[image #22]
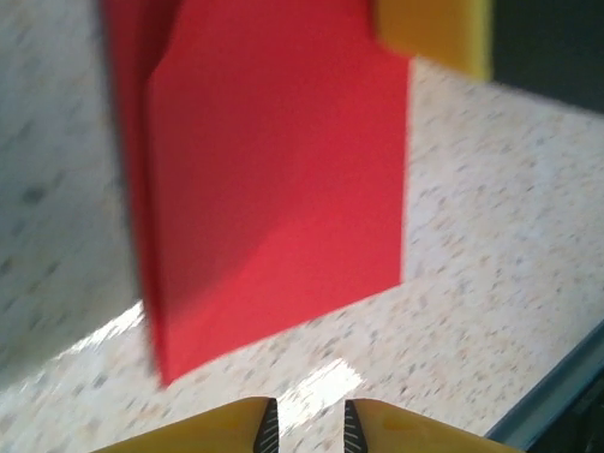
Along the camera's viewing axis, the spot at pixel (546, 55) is 10.6 cm out.
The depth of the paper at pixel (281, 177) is 13.0 cm.
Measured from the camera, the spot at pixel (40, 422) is 10.4 cm away.
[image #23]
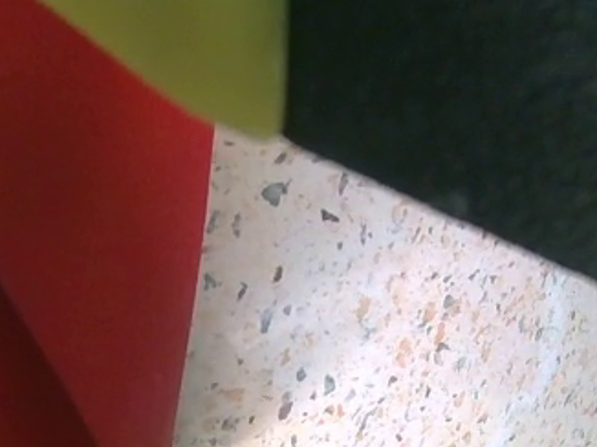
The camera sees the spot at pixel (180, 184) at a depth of 8.4 cm.
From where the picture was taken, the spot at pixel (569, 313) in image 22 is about 28.6 cm away.
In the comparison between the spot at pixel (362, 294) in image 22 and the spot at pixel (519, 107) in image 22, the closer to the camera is the spot at pixel (362, 294) in image 22.
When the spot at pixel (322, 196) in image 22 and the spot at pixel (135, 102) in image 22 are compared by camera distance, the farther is the spot at pixel (322, 196) in image 22.
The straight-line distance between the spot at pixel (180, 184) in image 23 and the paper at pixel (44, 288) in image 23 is 2.0 cm.
